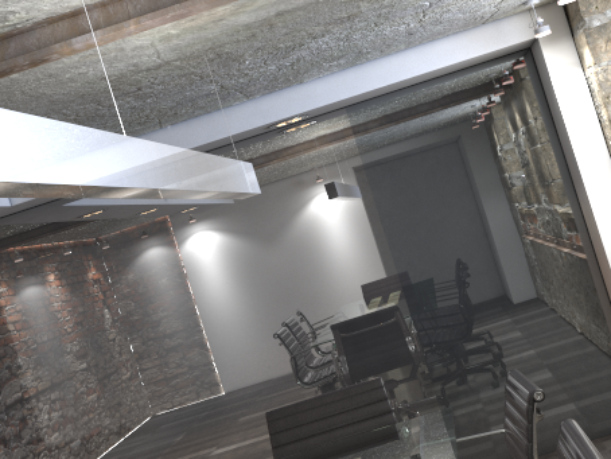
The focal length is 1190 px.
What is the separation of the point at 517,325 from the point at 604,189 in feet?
2.88

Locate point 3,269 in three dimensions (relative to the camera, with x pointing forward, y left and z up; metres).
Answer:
(6.36, 1.59, -0.21)

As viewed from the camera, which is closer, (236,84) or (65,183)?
(65,183)

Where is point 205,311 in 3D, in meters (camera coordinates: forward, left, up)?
(6.26, 0.52, -0.43)

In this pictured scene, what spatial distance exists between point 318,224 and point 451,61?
1120 millimetres

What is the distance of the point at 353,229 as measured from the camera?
6.18 m

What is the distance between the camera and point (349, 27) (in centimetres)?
457

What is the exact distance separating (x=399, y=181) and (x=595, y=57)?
1264mm

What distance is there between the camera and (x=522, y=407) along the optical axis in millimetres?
3380

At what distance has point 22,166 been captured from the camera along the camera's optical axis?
174cm

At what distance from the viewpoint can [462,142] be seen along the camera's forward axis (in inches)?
240

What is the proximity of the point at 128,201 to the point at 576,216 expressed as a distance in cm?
232

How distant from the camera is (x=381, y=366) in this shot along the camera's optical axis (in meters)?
6.18

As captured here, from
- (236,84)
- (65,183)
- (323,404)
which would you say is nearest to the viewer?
(65,183)

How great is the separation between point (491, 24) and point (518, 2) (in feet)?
1.22

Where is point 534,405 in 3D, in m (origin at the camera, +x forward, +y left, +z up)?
(3.30, -0.64, -0.49)

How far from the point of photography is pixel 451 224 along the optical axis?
6.10 metres

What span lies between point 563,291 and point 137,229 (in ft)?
7.31

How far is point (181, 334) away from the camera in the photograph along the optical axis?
6279mm

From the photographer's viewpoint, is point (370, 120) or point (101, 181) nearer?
point (101, 181)

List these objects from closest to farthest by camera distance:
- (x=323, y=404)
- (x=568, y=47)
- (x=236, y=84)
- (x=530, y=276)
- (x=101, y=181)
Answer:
(x=101, y=181)
(x=323, y=404)
(x=236, y=84)
(x=568, y=47)
(x=530, y=276)

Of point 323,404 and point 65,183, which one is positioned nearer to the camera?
point 65,183

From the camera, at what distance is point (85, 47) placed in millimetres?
3063
